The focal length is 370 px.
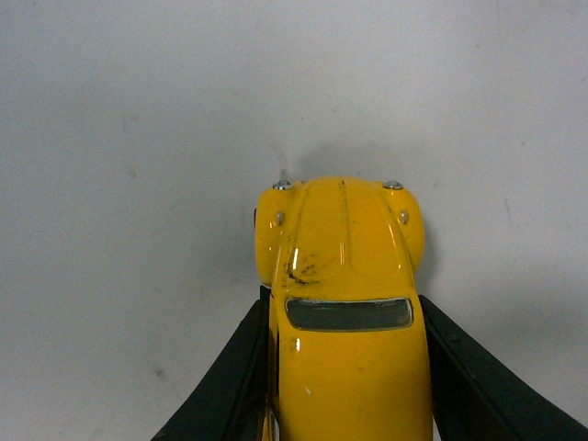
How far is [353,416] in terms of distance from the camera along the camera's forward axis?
0.242 ft

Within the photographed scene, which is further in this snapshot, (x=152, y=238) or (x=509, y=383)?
(x=152, y=238)

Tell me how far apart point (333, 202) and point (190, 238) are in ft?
0.176

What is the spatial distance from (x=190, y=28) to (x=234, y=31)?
17mm

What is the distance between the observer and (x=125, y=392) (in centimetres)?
11.4

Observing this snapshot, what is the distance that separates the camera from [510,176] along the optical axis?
0.140 m

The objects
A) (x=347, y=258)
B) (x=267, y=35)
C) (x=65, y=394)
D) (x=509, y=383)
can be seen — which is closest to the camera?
(x=509, y=383)

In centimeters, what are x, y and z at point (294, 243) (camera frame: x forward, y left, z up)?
(8.9, 0.0, -0.4)

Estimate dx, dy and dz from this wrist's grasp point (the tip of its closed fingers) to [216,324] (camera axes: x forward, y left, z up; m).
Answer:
(0.017, 0.033, -0.010)

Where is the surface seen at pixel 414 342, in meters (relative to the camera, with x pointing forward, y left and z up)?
(0.079, -0.026, -0.025)

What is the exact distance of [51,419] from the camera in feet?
0.367

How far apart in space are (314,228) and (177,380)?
67mm

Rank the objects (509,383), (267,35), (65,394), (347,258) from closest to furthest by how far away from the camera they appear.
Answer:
(509,383) < (347,258) < (65,394) < (267,35)

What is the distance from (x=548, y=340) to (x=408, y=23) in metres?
0.134

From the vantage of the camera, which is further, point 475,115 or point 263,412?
point 475,115

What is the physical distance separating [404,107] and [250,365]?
0.372 feet

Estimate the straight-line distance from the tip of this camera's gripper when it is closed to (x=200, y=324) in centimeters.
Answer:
4.3

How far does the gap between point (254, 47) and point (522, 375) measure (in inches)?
6.08

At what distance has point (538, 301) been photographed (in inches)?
5.16

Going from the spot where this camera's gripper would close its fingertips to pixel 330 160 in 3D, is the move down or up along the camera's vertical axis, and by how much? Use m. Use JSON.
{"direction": "up", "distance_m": 0.046}

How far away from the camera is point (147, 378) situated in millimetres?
114

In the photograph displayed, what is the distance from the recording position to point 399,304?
8.3 centimetres

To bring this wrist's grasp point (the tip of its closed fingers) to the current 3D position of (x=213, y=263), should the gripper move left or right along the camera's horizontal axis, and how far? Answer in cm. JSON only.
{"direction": "left", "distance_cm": 3.5}

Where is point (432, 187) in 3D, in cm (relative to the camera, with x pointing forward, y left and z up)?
(13.7, -5.2, 1.4)

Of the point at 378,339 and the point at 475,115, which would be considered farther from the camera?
the point at 475,115

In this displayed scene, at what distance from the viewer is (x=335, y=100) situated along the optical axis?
14.0 centimetres

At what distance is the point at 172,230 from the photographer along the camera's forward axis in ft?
0.402
